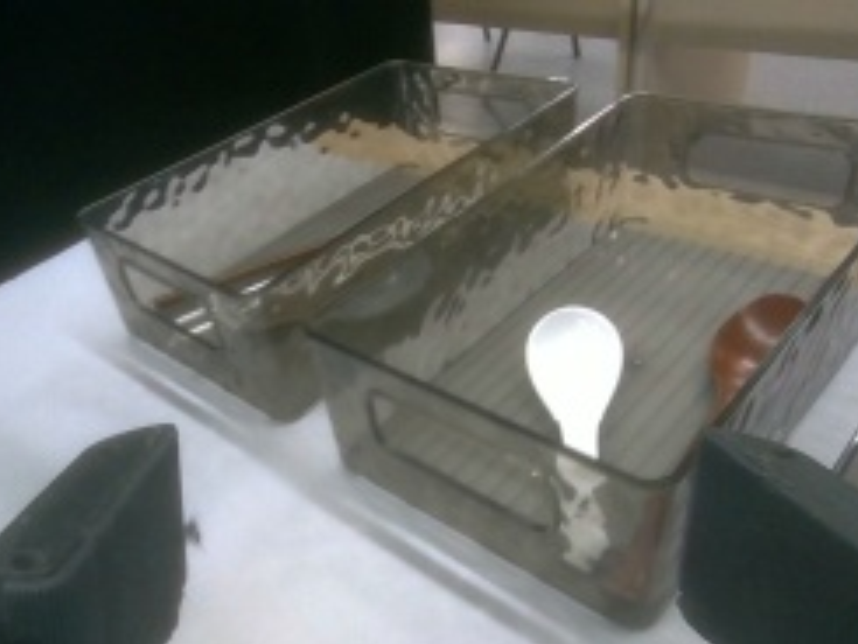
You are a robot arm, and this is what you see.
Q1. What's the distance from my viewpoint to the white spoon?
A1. Approximately 34.7 centimeters

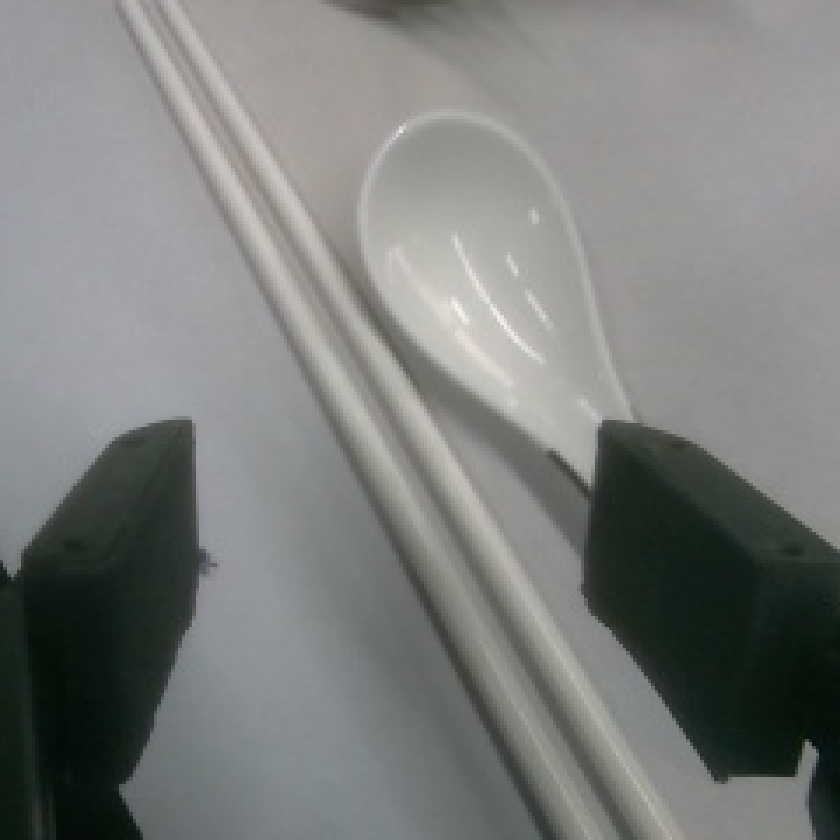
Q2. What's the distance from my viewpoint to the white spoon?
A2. Approximately 14.9 centimeters

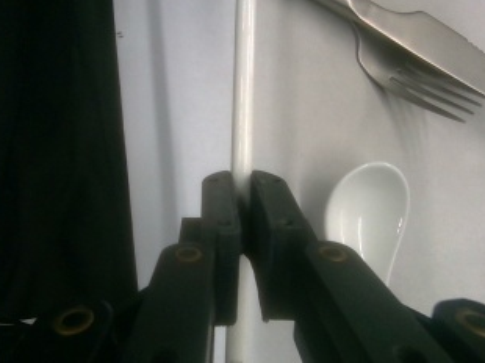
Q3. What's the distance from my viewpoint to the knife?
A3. Approximately 16.1 centimeters

